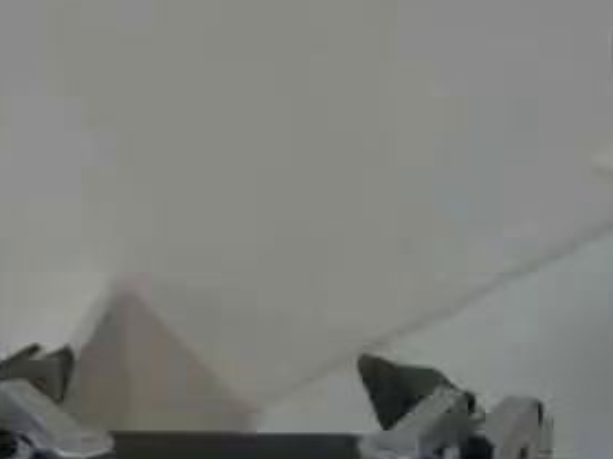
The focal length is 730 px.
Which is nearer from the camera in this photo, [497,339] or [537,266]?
[497,339]

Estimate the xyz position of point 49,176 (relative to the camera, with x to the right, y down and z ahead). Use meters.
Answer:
(-0.268, -0.054, 0.722)

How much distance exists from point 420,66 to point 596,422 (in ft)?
1.074

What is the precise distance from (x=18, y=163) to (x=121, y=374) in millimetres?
259

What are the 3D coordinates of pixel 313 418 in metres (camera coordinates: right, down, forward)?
(0.003, 0.184, 0.733)

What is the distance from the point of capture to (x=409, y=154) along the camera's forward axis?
27.94 inches

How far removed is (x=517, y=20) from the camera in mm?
665

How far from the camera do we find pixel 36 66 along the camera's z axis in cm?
68.4

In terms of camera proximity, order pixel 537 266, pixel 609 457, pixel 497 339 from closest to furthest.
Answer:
pixel 609 457 < pixel 497 339 < pixel 537 266

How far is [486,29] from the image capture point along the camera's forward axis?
0.669 meters

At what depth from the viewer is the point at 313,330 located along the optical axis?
777 millimetres

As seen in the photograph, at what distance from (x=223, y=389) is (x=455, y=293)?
0.878ft

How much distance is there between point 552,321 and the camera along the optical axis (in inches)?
25.79

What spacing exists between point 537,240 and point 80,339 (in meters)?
0.439

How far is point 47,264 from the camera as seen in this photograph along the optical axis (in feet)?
2.480

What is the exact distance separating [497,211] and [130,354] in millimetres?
405

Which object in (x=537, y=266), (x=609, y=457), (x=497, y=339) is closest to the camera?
(x=609, y=457)

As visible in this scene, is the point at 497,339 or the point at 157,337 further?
the point at 157,337

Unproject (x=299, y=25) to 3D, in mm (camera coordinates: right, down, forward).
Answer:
(-8, -189, 669)

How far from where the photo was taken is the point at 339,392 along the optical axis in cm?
74.3

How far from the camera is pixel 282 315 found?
772 millimetres

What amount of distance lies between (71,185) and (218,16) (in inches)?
9.10

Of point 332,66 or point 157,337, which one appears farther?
point 157,337
